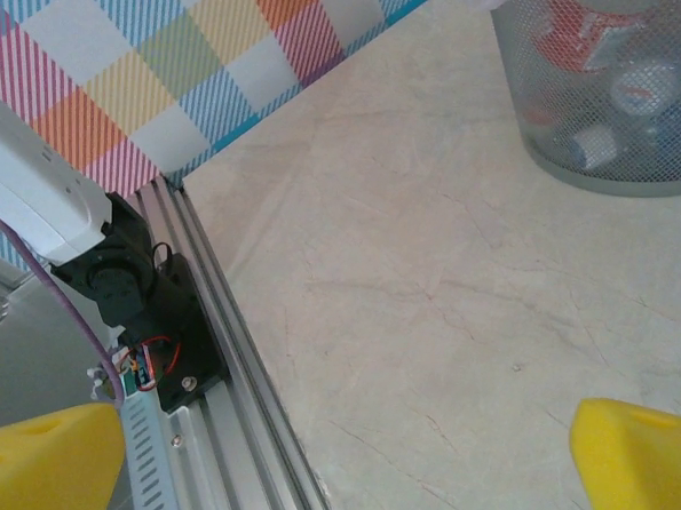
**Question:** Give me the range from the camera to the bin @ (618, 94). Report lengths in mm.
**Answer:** Maybe 289 millimeters.

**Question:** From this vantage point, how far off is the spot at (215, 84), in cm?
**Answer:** Somewhere near 66.4 centimeters.

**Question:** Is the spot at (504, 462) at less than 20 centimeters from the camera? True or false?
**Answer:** False.

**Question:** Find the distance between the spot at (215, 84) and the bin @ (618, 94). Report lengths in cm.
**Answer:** Just about 54.4 centimeters.

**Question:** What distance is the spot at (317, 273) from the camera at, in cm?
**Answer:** 43.9 centimeters.

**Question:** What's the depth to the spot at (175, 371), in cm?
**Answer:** Estimated at 42.3 centimeters.

